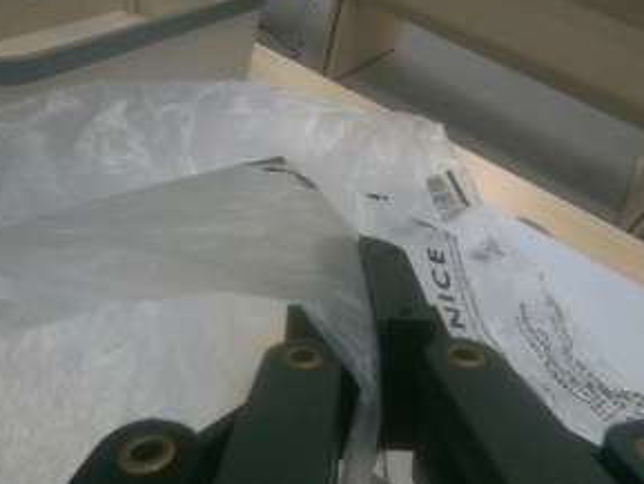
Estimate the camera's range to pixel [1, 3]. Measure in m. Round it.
Roughly 0.41 meters

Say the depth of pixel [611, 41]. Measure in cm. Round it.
Roughly 134 centimeters

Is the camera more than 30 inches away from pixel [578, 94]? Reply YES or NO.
YES

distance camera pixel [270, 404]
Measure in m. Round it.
Roughly 0.06 meters

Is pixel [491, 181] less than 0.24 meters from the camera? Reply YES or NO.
NO

